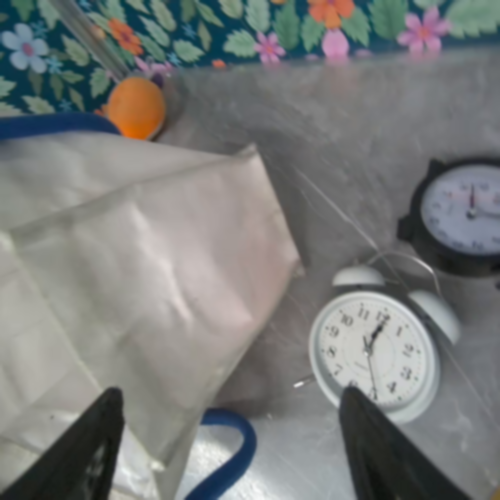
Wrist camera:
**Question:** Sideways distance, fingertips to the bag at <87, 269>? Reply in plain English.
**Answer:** Probably 0.080 meters left.

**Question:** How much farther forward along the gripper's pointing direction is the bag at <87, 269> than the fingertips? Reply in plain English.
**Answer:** That'd be 0.076 meters.

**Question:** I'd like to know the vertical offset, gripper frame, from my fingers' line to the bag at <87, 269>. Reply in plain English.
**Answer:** Go 0.003 meters up.

